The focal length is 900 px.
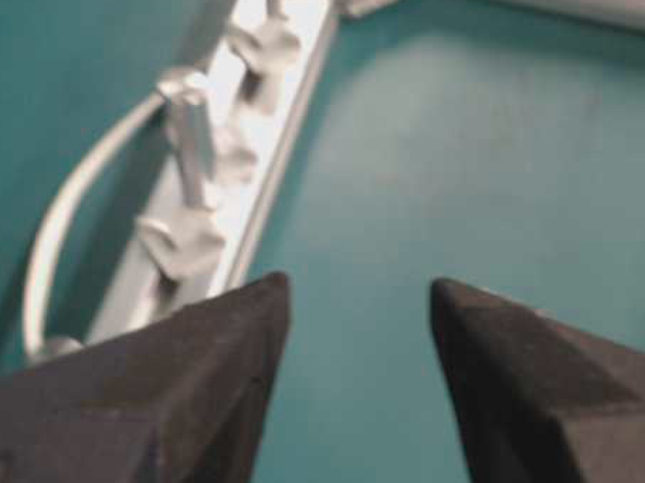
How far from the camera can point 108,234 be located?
0.29 metres

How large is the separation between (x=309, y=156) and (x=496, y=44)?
89mm

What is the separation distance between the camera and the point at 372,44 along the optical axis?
0.34 metres

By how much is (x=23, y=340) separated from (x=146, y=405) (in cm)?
21.0

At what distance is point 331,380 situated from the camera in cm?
27.2

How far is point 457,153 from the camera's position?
31.7 cm

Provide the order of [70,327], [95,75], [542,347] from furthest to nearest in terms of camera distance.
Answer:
1. [95,75]
2. [70,327]
3. [542,347]

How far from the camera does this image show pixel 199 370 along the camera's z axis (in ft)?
0.30

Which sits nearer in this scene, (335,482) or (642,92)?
(335,482)

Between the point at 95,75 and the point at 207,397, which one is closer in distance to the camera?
the point at 207,397

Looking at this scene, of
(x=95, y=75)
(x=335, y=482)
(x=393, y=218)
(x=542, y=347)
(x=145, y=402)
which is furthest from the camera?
(x=95, y=75)

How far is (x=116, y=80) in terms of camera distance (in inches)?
12.94

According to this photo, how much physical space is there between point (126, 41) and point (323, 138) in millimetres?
85

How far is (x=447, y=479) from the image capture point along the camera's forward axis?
0.843ft

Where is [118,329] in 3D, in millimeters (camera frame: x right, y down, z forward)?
(-55, 24, 245)

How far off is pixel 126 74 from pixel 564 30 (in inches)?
6.58

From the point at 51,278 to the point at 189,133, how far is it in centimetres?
8.3

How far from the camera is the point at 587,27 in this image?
0.35m

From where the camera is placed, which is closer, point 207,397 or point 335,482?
point 207,397

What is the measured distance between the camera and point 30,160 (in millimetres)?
309

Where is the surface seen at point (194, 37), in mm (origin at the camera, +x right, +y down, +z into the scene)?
(-48, -76, 340)

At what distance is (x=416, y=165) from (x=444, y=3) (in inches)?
3.12

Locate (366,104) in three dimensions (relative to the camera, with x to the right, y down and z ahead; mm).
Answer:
(16, -50, 327)
